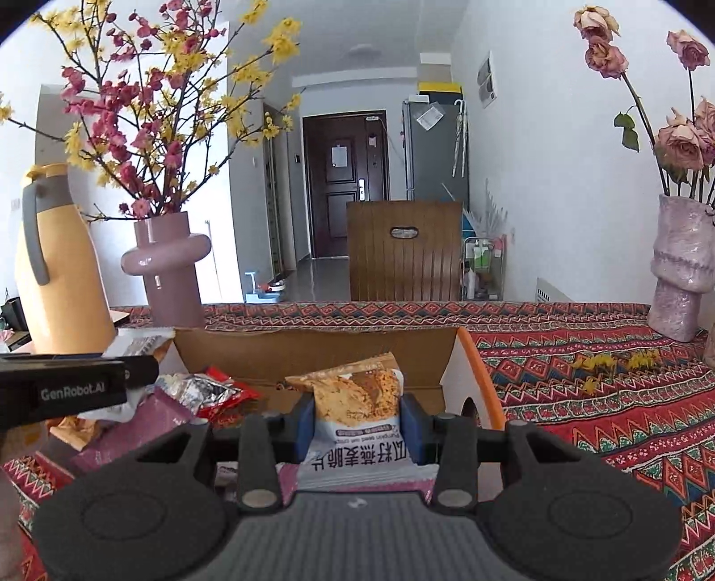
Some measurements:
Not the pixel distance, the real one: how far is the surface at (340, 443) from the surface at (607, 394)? 32.9 centimeters
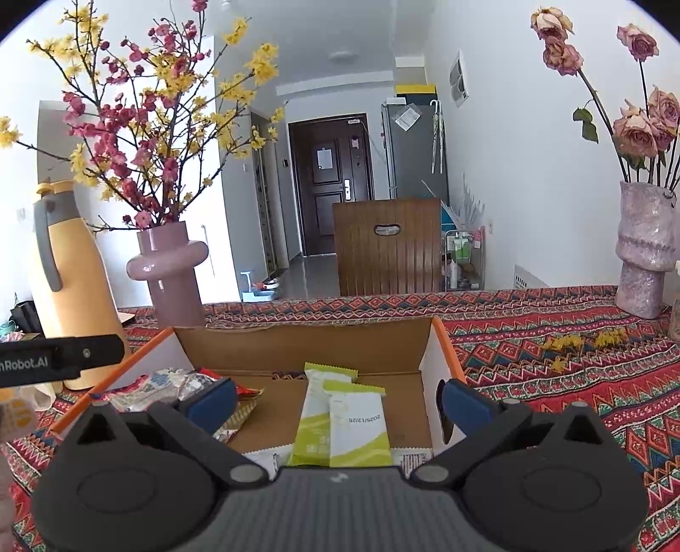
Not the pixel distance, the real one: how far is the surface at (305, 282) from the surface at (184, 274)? 309.5 centimeters
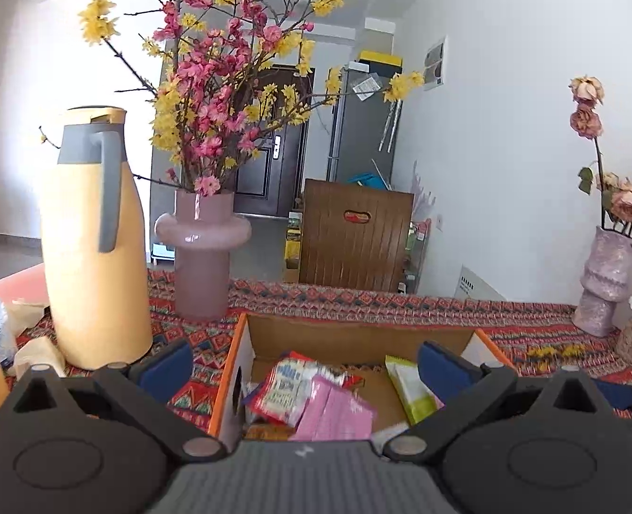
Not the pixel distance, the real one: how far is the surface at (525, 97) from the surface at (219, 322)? 138.0 centimeters
